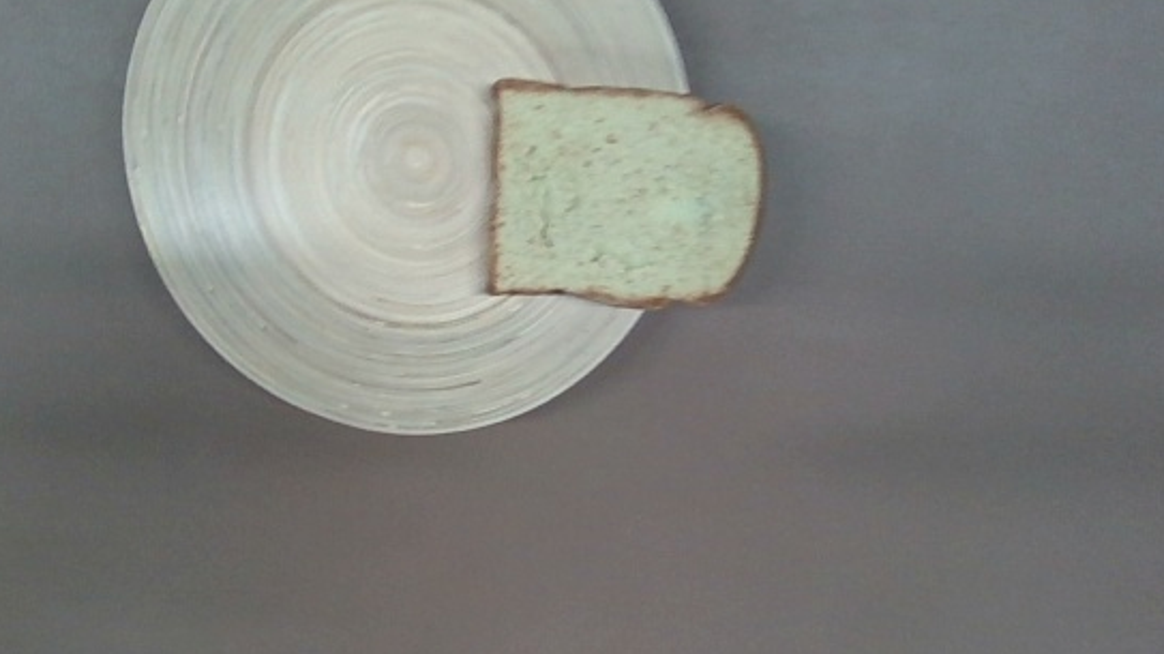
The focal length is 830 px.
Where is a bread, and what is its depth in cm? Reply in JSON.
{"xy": [624, 185], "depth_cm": 43.3}
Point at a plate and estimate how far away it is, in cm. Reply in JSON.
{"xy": [329, 33], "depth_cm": 44.8}
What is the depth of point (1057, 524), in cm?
54.0
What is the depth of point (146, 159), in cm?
44.7
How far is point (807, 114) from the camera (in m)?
0.467
